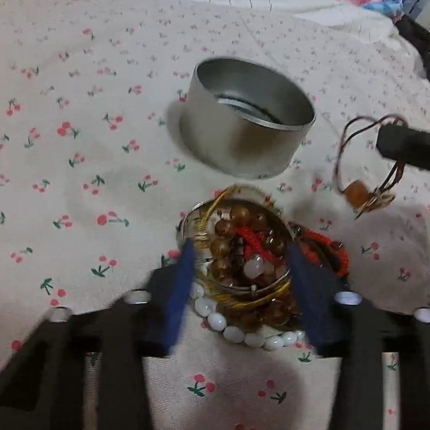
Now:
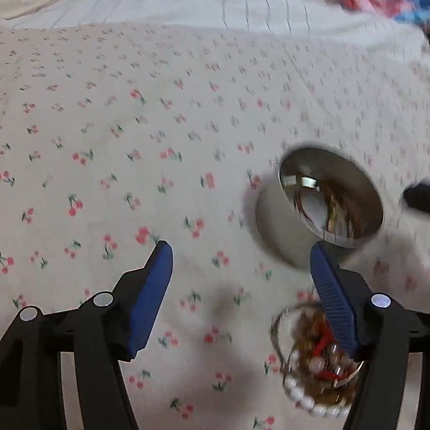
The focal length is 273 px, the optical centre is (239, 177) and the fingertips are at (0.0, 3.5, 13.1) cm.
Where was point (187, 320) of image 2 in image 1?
[86, 203]
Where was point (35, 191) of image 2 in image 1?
out of view
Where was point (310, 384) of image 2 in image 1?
[222, 297]
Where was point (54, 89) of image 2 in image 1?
[18, 31]
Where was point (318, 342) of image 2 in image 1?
[234, 244]
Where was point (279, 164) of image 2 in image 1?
[200, 65]
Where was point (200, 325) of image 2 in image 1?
[97, 208]
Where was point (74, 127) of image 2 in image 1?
[28, 55]
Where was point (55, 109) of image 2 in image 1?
[16, 43]
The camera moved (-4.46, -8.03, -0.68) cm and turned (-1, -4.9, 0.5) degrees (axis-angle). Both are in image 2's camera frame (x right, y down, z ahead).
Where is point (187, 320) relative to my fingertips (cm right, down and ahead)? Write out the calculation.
In image 1: (86, 203)
Lens distortion: too large to triangulate
Depth by eye ≈ 15.8 cm
Right of the camera ≈ -3.4 cm
Down from the camera ≈ 9.3 cm
Offset = (right, down, depth) - fingertips = (-3.4, 9.3, 15.8) - (0.0, 3.5, 13.1) = (-3.4, 5.8, 2.7) cm
If I closed now, would that point be between the fingertips? no
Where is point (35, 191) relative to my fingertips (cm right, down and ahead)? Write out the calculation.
In image 1: out of view, so can't triangulate
Depth by eye ≈ 17.4 cm
Right of the camera ≈ -16.3 cm
Down from the camera ≈ 1.1 cm
Offset = (right, down, depth) - fingertips = (-16.3, 1.1, 17.4) - (0.0, 3.5, 13.1) = (-16.3, -2.4, 4.3) cm
If I closed now, would that point be between the fingertips? no
